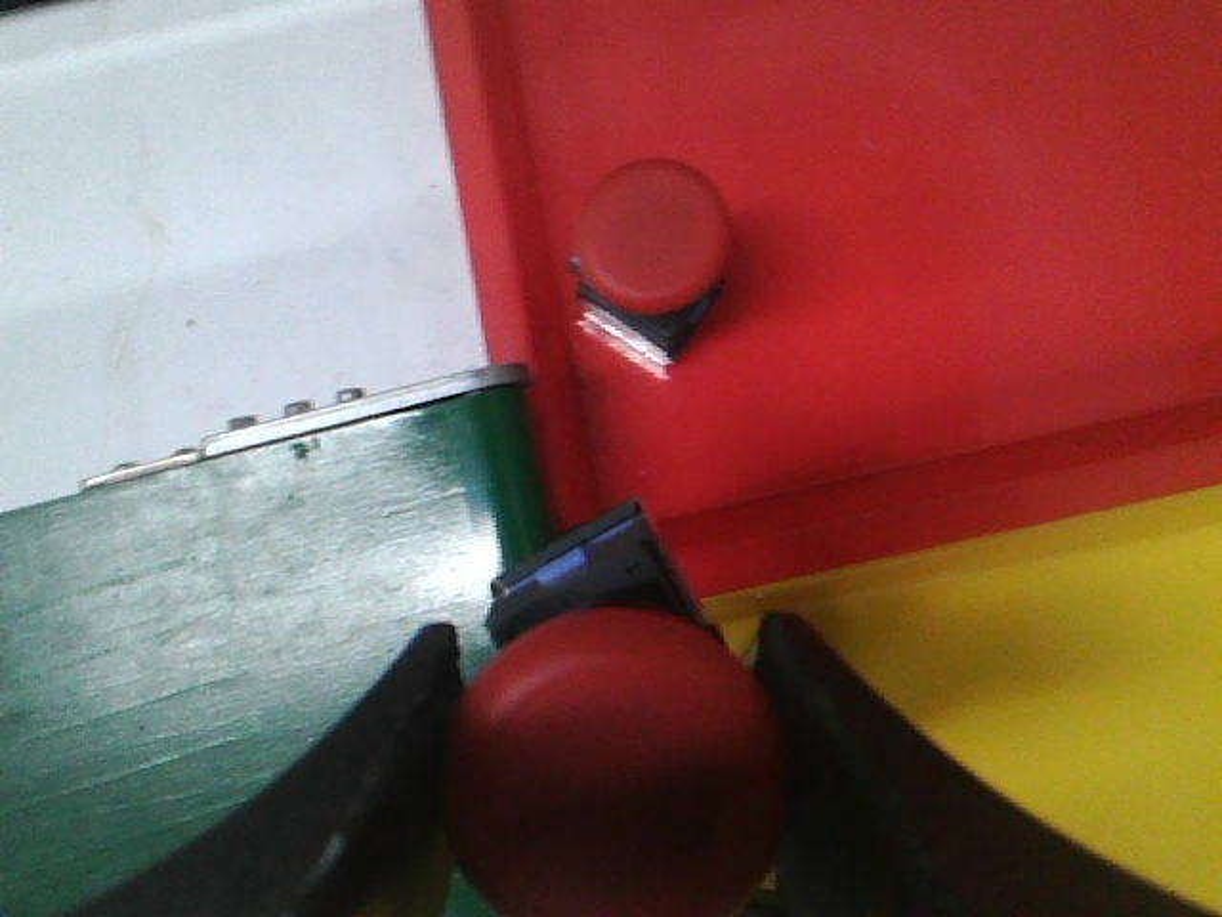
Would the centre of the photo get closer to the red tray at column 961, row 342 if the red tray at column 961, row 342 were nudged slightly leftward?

yes

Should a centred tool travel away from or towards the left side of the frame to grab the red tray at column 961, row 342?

away from

